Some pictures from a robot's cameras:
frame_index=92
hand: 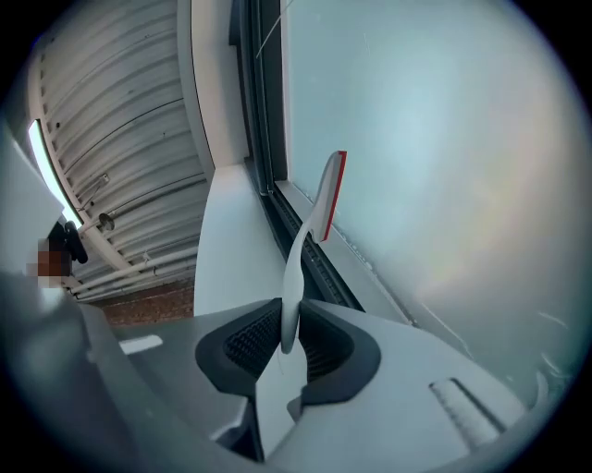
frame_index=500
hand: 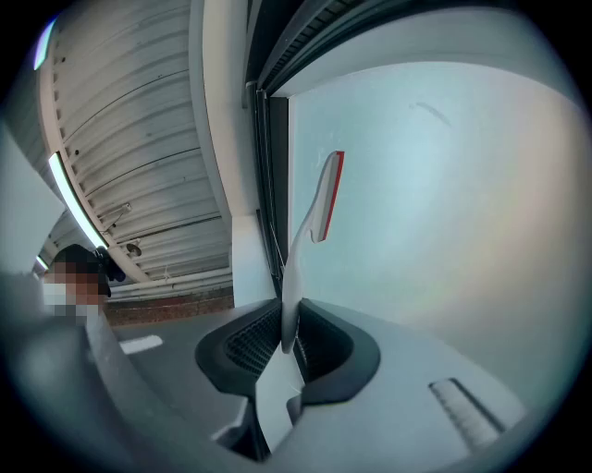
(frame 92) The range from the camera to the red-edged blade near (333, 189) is eleven centimetres.
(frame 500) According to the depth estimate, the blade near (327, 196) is eleven centimetres from the camera.
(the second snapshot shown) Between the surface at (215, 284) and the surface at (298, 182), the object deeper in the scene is the surface at (215, 284).
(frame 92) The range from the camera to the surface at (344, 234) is twenty-five centimetres.
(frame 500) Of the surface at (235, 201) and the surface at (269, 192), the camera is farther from the surface at (235, 201).
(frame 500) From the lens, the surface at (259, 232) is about one hundred eight centimetres away.
